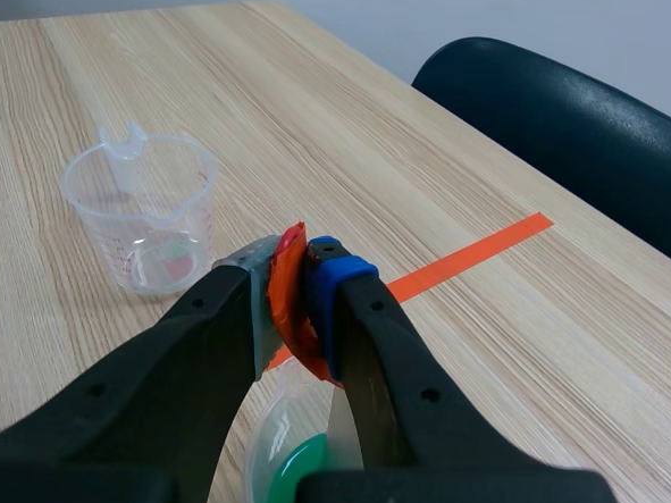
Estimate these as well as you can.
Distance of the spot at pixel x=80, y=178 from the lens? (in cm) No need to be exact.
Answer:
about 28 cm
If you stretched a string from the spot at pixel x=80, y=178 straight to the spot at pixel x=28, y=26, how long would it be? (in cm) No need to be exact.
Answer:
about 50 cm
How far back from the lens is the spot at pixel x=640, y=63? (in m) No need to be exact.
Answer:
about 0.85 m
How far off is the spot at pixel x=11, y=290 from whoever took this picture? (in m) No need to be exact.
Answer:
about 0.31 m
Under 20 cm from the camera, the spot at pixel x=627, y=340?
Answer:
no
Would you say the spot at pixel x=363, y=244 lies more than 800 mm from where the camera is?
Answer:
no
